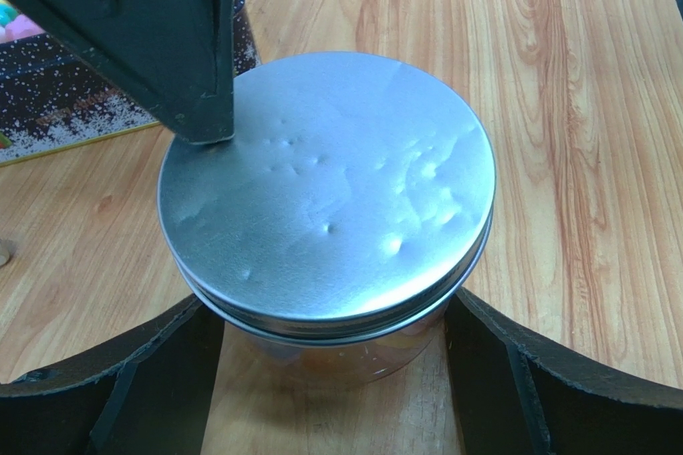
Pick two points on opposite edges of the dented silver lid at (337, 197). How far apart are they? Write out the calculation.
Real size ≈ 8.1 cm
Opposite edges: (230, 322), (439, 80)
Apparent size = sqrt((439 - 230)^2 + (322 - 80)^2) = 320 px
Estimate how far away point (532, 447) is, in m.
0.08
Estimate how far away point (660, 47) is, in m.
0.21
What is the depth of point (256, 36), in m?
0.25
